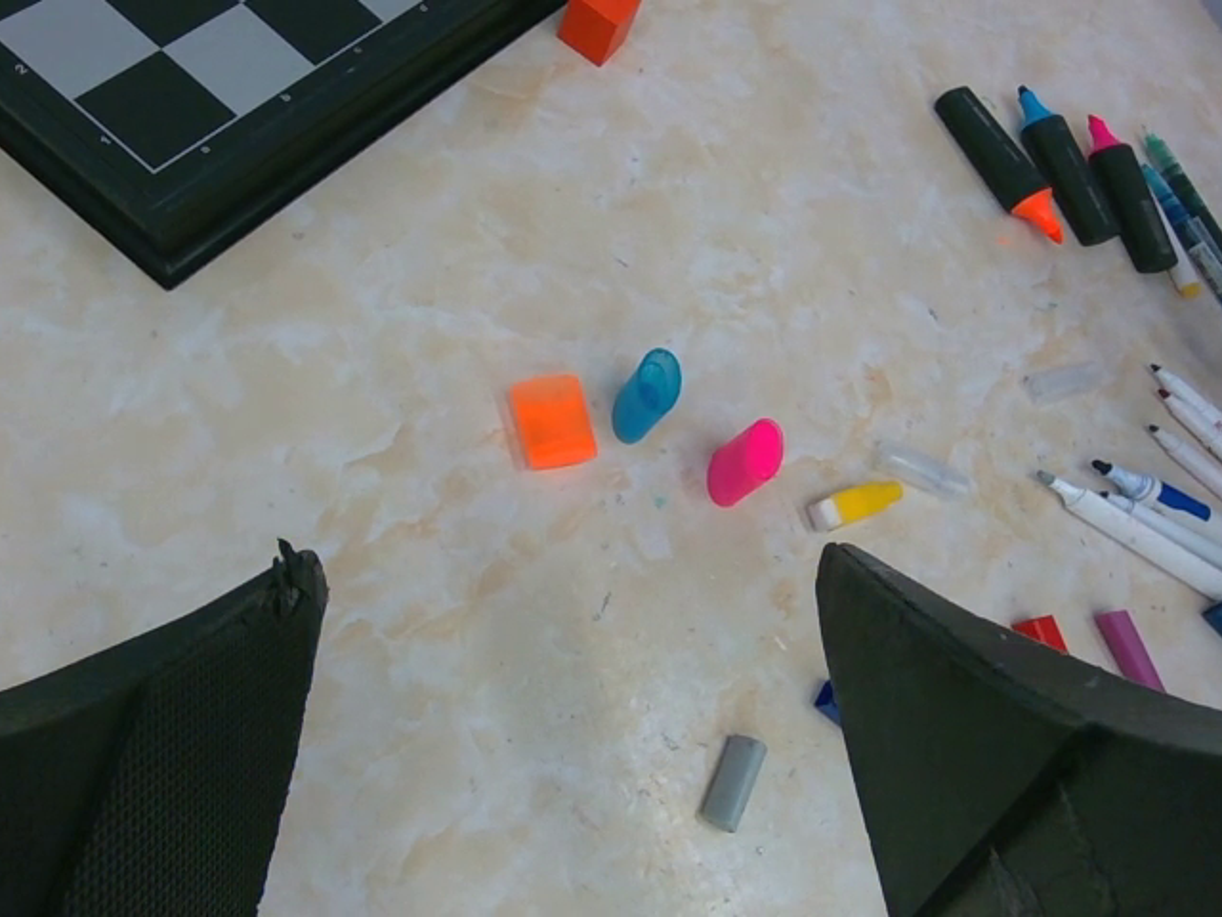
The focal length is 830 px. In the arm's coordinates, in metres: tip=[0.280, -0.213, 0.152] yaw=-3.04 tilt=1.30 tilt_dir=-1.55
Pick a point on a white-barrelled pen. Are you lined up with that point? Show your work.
White-barrelled pen: at (1150, 545)
Going straight down, the gripper lands at: (457, 682)
Offset right in the image ≈ 0.307 m
Offset up in the image ≈ 0.073 m
Image right, in the arm's axes = (cos(yaw), sin(yaw)) = (cos(-3.04), sin(-3.04)) = (-0.995, -0.101)
Image up, in the arm's axes = (-sin(yaw), cos(yaw)) = (0.101, -0.995)
Move = offset right × image right + offset up × image up = 0.307 × (-0.995, -0.101) + 0.073 × (0.101, -0.995) = (-0.298, -0.104) m
Goal = tip + move = (0.280, -0.213) + (-0.298, -0.104) = (-0.018, -0.317) m
Distance to move = √((-0.298)² + (-0.104)²) = 0.316 m
Lined up (within 0.02 m)? 0.316 ≥ 0.02, so no
